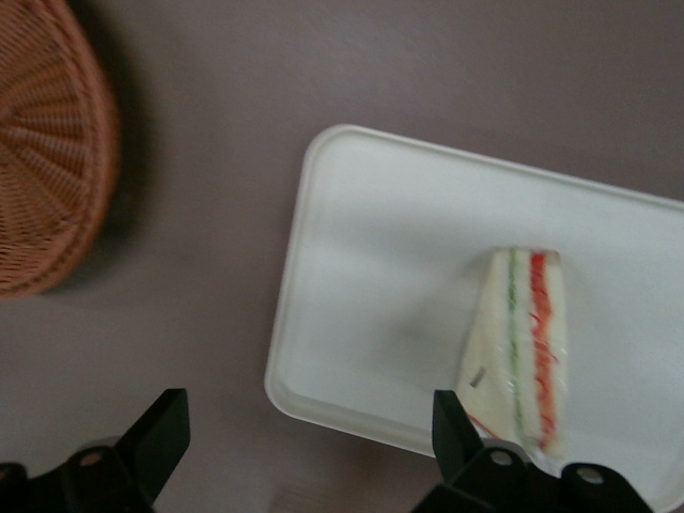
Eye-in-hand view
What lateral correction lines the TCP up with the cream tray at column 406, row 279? Right: 6.4 cm
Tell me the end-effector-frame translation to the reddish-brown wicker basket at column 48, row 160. Left: 23.6 cm, up: 10.5 cm, forward: 20.4 cm
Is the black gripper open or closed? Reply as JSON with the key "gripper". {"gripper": "open"}
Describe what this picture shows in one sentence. A black gripper is over a grey-brown surface with a white tray holding a triangular sandwich with green and red layers, and part of a round wicker basket is visible on the left.
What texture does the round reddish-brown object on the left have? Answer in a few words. woven wicker
